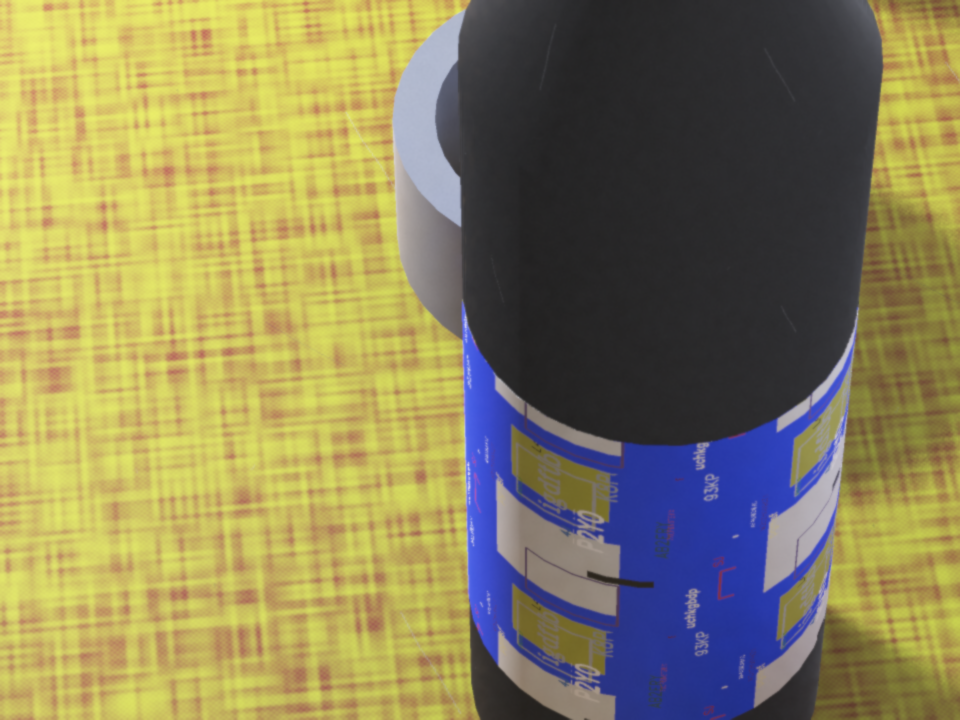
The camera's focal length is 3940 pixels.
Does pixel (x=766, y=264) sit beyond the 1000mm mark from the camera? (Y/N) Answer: N
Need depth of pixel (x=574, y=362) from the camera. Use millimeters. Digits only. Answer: 832
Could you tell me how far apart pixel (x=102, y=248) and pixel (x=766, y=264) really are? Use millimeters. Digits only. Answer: 323
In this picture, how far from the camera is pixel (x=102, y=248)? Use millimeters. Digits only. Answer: 1084
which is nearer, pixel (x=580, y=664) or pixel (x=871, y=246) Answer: pixel (x=580, y=664)
